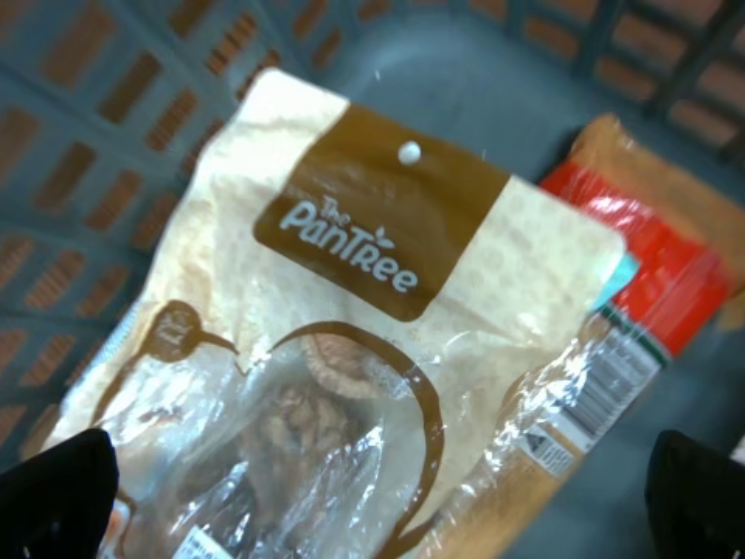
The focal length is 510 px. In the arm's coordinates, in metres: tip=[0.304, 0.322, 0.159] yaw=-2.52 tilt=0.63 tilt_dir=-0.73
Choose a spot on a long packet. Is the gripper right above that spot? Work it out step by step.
Long packet: pixel (377, 278)
Going straight down, the gripper lands at: (405, 418)
Gap right in the image ≈ -0.009 m
Gap up in the image ≈ 0.046 m
Image right, in the arm's axes = (cos(yaw), sin(yaw)) = (cos(-2.52), sin(-2.52)) = (-0.813, -0.582)
Image up, in the arm's axes = (-sin(yaw), cos(yaw)) = (0.582, -0.813)
Move = gap right × image right + gap up × image up = -0.009 × (-0.813, -0.582) + 0.046 × (0.582, -0.813) = (0.034, -0.032) m
Goal = tip + move = (0.304, 0.322) + (0.034, -0.032) = (0.338, 0.290) m
Distance to move = √(0.034² + (-0.032)²) = 0.047 m
Lined up (within 0.02 m)? 0.047 ≥ 0.02, so no
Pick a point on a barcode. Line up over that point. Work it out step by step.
Barcode: pixel (623, 365)
Going straight down, the gripper lands at: (405, 418)
Gap right in the image ≈ 0.081 m
Gap up in the image ≈ 0.018 m
Image right, in the arm's axes = (cos(yaw), sin(yaw)) = (cos(-2.52), sin(-2.52)) = (-0.813, -0.582)
Image up, in the arm's axes = (-sin(yaw), cos(yaw)) = (0.582, -0.813)
Move = gap right × image right + gap up × image up = 0.081 × (-0.813, -0.582) + 0.018 × (0.582, -0.813) = (-0.055, -0.062) m
Goal = tip + move = (0.304, 0.322) + (-0.055, -0.062) = (0.249, 0.260) m
Distance to move = √((-0.055)² + (-0.062)²) = 0.083 m
Lined up before the move (within 0.02 m)? 0.083 ≥ 0.02, so no
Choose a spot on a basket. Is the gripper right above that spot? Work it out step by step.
Basket: pixel (56, 101)
Going straight down, the gripper lands at: (405, 418)
Gap right in the image ≈ -0.098 m
Gap up in the image ≈ 0.092 m
Image right, in the arm's axes = (cos(yaw), sin(yaw)) = (cos(-2.52), sin(-2.52)) = (-0.813, -0.582)
Image up, in the arm's axes = (-sin(yaw), cos(yaw)) = (0.582, -0.813)
Move = gap right × image right + gap up × image up = -0.098 × (-0.813, -0.582) + 0.092 × (0.582, -0.813) = (0.133, -0.018) m
Goal = tip + move = (0.304, 0.322) + (0.133, -0.018) = (0.437, 0.304) m
Distance to move = √(0.133² + (-0.018)²) = 0.134 m
Lined up (within 0.02 m)? 0.134 ≥ 0.02, so no
